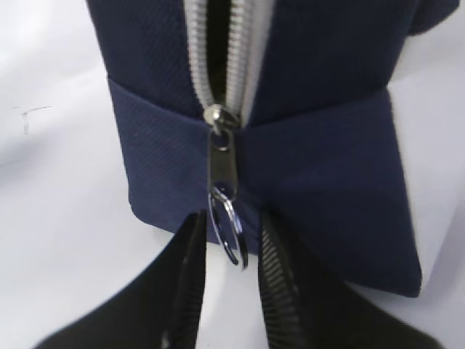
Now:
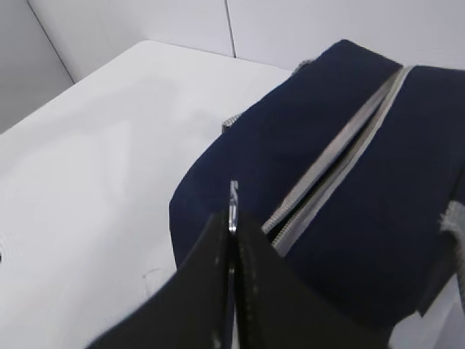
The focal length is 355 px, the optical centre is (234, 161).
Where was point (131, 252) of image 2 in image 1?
[12, 97]
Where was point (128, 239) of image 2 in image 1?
[12, 86]
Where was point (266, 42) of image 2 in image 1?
out of view
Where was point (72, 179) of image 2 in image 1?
out of view
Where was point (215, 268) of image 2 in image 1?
on the gripper
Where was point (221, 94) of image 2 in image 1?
out of view
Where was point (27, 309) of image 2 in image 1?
out of view
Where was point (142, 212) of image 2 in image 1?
[39, 62]
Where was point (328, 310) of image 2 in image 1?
on the gripper
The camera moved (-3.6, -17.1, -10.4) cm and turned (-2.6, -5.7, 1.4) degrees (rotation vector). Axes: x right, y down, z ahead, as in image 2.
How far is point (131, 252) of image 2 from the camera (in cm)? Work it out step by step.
Match in image 1: (12, 97)
Lens distortion: small
With the camera's turn undone = (12, 97) rotated by (2.6, 5.7, -1.4) degrees = (55, 89)
Parallax in y = 89 - 252 = -163 px
Pixels from centre = 89 - 161 = -72 px
Depth = (focal length · move down - pixels from centre · move ahead) / parallax = (355 · (-17.1) - (-72) · (-10.4)) / (-163) = (-6070.5 - 748.8) / (-163) = -6819.3 / (-163) = 41.8 cm
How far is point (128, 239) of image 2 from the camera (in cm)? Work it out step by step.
Match in image 1: (12, 86)
Lens distortion: small
With the camera's turn undone = (12, 86) rotated by (2.6, 5.7, -1.4) degrees = (55, 78)
Parallax in y = 78 - 239 = -161 px
Pixels from centre = 78 - 161 = -83 px
Depth = (focal length · move down - pixels from centre · move ahead) / parallax = (355 · (-17.1) - (-83) · (-10.4)) / (-161) = (-6070.5 - 863.2) / (-161) = -6933.7 / (-161) = 43.1 cm
